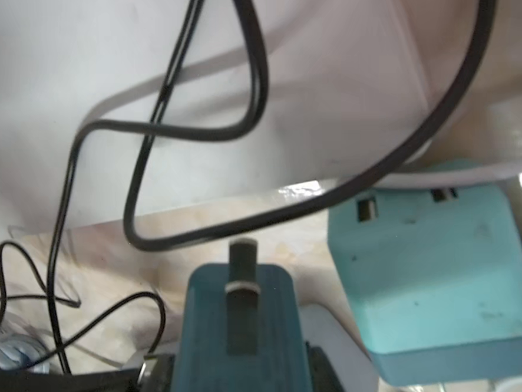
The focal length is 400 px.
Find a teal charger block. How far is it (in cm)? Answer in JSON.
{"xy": [429, 255], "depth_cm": 9.2}
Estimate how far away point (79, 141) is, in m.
0.159
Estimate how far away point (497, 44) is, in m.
0.088
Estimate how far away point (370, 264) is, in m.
0.098
